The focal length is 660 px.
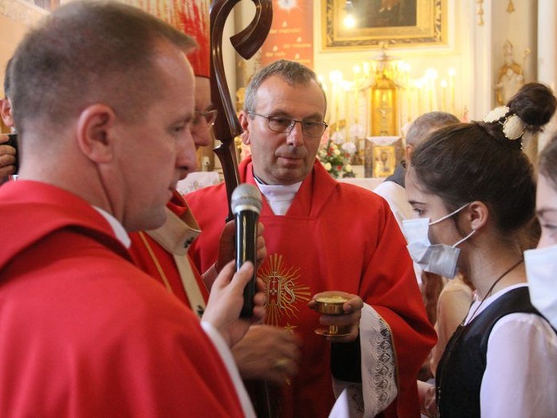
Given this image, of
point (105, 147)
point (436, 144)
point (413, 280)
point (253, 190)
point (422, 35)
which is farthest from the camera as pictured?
point (422, 35)

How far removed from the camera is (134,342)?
856 millimetres

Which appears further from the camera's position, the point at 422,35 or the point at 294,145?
the point at 422,35

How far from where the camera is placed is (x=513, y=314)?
5.61 feet

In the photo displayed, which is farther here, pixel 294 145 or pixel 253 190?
pixel 294 145

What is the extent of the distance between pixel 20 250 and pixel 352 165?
10.7m

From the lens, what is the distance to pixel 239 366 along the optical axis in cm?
149

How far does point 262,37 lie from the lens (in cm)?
226

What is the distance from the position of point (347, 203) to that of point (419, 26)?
10805 mm

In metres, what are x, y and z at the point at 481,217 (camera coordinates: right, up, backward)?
(0.61, -0.02, -2.00)

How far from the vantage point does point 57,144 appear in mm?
1070

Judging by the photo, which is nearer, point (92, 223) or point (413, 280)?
point (92, 223)

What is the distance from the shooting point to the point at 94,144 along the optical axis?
1.06 m

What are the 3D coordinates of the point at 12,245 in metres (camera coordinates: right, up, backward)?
(-0.37, -0.05, -0.92)

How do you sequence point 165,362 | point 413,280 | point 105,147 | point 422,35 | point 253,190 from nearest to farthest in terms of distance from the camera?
point 165,362 → point 105,147 → point 253,190 → point 413,280 → point 422,35

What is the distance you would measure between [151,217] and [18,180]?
0.77ft

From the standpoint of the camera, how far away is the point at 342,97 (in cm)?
1213

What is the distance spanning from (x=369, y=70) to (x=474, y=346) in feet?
34.9

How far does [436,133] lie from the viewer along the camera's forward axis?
212 cm

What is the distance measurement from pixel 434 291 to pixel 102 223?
2.98 metres

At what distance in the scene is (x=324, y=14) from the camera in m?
12.8

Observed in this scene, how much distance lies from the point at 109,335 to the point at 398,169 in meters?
3.65

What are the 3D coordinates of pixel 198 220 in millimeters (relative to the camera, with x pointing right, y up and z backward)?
(-311, -45, -2571)
